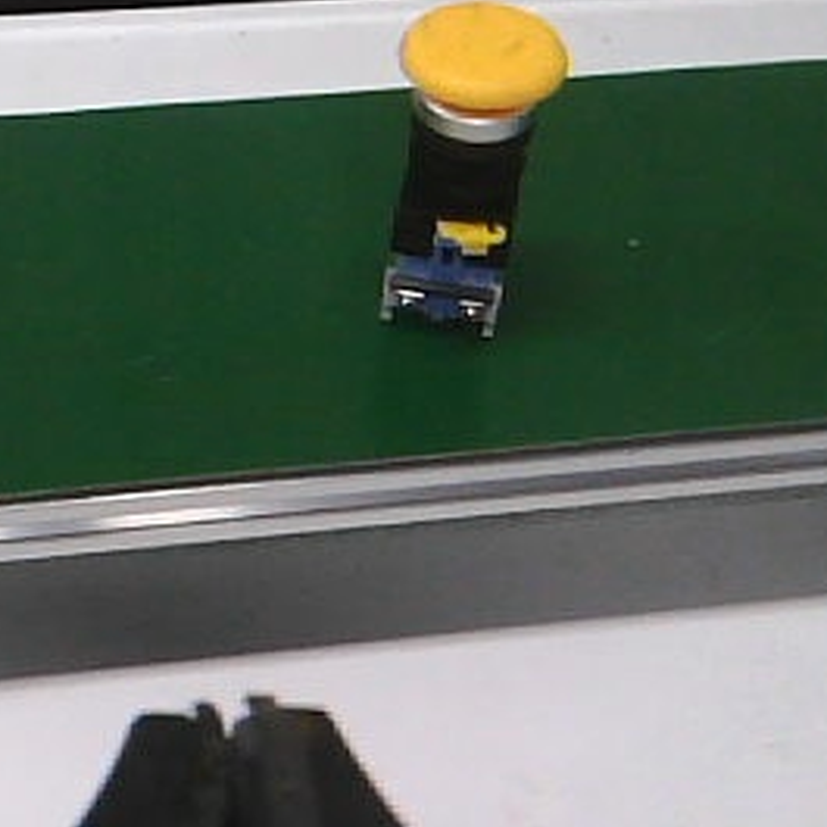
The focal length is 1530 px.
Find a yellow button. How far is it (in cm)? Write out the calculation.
Position in the image: (479, 54)
Edges: (401, 57), (566, 57)
Size in the image = 566 − 401 = 165 px
Actual size ≈ 3.6 cm
Distance = focal length × actual size ÷ size in the image = 1530 × 3.6 ÷ 165 = 33.4 cm
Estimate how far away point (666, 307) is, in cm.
39.2
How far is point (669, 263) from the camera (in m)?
0.404
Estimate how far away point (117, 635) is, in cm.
40.6
